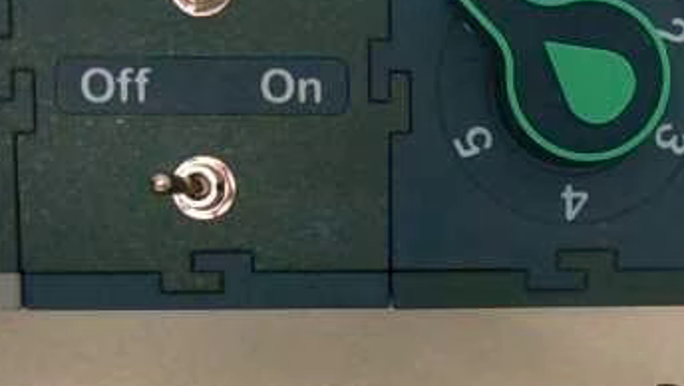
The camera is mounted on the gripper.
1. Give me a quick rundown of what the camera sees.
It's a close view of a dark panel made of interlocking tiles. On the left is a metal toggle switch under an Off/On label, with part of another metal fitting above it. On the right is a dark rotary knob with a green outline and a green teardrop marker, surrounded by numbers.
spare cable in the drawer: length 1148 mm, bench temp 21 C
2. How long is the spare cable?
The spare cable is 1148 mm long.
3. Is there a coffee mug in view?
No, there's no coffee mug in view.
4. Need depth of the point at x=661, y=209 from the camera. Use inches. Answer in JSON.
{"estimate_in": 8.7}
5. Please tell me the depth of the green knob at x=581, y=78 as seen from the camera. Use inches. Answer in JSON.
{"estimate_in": 8.4}
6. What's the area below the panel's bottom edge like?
It's a plain beige-grey surface.
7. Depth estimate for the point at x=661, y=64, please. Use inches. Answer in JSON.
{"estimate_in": 8.3}
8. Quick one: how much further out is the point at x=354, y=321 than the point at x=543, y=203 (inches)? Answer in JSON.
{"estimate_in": 3.6}
